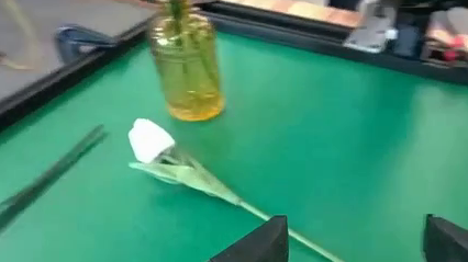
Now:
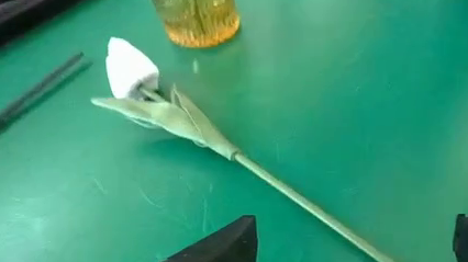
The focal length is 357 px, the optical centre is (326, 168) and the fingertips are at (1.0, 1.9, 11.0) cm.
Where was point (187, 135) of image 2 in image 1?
[202, 188]
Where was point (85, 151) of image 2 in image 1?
[118, 204]
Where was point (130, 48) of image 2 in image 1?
[154, 126]
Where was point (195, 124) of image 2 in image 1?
[207, 180]
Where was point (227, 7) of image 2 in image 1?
[218, 93]
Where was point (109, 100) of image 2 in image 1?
[142, 164]
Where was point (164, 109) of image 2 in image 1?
[184, 170]
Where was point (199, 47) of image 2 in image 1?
[194, 120]
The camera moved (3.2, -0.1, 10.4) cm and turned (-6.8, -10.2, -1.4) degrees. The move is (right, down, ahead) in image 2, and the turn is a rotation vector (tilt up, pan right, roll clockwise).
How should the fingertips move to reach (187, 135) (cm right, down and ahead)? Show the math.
In image 1: (202, 188)
Lens distortion: small
Without the rotation = (202, 188) rotated by (6.8, 10.2, 1.4) degrees = (270, 143)
Shift in x = 270 - 187 = 83 px
Pixels from centre = 270 - 326 = -56 px
Depth = (focal length * move right - pixels from centre * move ahead) / shift = (357 * 3.2 - (-56) * 10.4) / 83 = (1142.4 - (-582.4)) / 83 = 1724.8 / 83 = 20.8 cm
Right of the camera = (x - centre x) * depth / focal length = (187 - 326) * 20.8 / 357 = -8.1 cm
Down from the camera = (y - centre y) * depth / focal length = (135 - 168) * 20.8 / 357 = -1.9 cm
From the fingertips = (right, down, depth) - fingertips = (-8.1, -1.9, 20.8) - (1.0, 1.9, 11.0) = (-9.1, -3.8, 9.8) cm
Between the fingers? no
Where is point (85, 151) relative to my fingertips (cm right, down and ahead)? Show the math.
In image 1: (118, 204)
Lens distortion: small
Without the rotation = (118, 204) rotated by (6.8, 10.2, 1.4) degrees = (196, 156)
Shift in x = 196 - 85 = 111 px
Pixels from centre = 196 - 326 = -130 px
Depth = (focal length * move right - pixels from centre * move ahead) / shift = (357 * 3.2 - (-130) * 10.4) / 111 = (1142.4 - (-1352)) / 111 = 2494.4 / 111 = 22.5 cm
Right of the camera ≈ -15.4 cm
Down from the camera ≈ -1.1 cm
From the fingertips = (right, down, depth) - fingertips = (-15.4, -1.1, 22.5) - (1.0, 1.9, 11.0) = (-16.4, -3.0, 11.5) cm
Between the fingers? no
